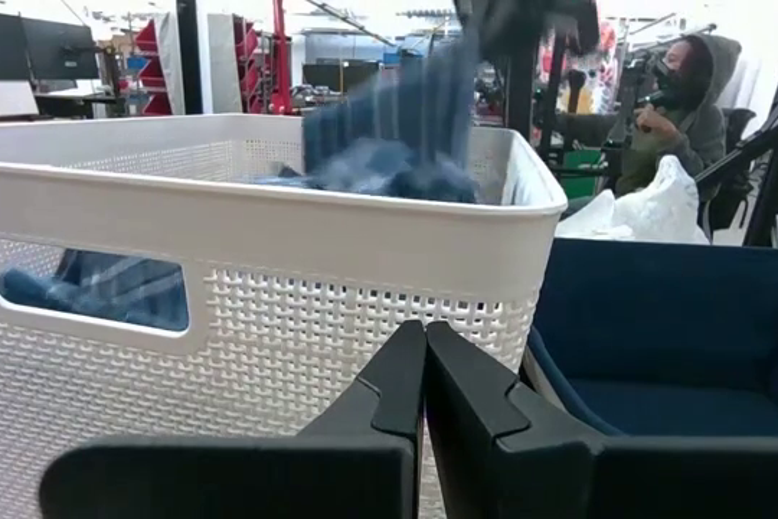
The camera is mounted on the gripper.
Is the basket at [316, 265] positioned to the left or right of the gripper in this frame?
1: right
2: left
2
Is the basket beyond where the jaws end up after a 2 in advance along their pointing direction?
1: Yes
2: No
2
